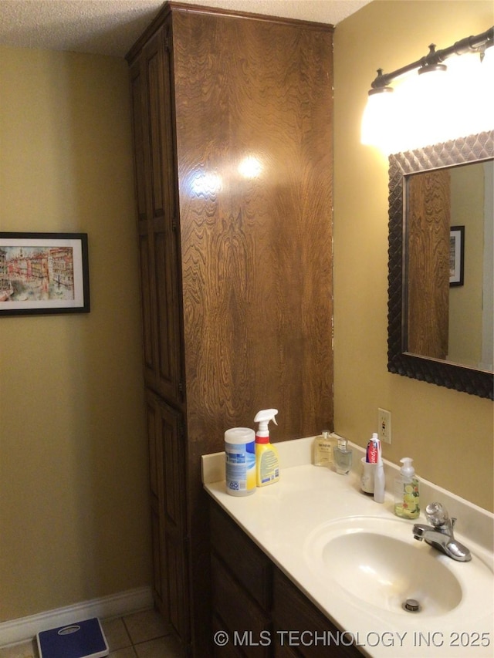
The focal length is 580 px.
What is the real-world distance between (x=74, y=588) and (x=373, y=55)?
237cm

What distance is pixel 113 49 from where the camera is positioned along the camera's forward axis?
7.47 feet

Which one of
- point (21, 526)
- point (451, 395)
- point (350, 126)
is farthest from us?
point (21, 526)

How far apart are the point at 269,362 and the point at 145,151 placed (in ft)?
3.03

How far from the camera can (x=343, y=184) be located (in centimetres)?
202

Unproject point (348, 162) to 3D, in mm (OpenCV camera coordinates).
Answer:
(347, -570, 1985)

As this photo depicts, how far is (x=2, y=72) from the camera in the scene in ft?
7.23

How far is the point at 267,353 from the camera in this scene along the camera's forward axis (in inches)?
79.8

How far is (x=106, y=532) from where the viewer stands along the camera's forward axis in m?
2.53

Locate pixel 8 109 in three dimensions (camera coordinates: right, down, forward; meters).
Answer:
(-0.91, -0.84, 2.23)

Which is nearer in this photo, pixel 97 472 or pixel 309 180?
pixel 309 180

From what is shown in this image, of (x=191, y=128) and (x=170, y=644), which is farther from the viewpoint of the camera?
(x=170, y=644)

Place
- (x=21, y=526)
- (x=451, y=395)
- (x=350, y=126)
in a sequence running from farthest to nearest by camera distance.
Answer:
(x=21, y=526) > (x=350, y=126) > (x=451, y=395)

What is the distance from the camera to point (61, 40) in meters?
2.16

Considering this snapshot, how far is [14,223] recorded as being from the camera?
228 centimetres

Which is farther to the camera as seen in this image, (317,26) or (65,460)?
(65,460)

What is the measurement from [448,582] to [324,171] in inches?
53.7

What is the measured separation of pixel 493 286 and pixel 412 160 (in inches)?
17.9

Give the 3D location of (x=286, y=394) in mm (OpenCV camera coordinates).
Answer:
(142, 235, 2076)

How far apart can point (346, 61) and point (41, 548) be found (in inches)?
87.7

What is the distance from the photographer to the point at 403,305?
5.72 feet

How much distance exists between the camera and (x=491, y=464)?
1478 mm

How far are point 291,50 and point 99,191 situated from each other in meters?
0.95
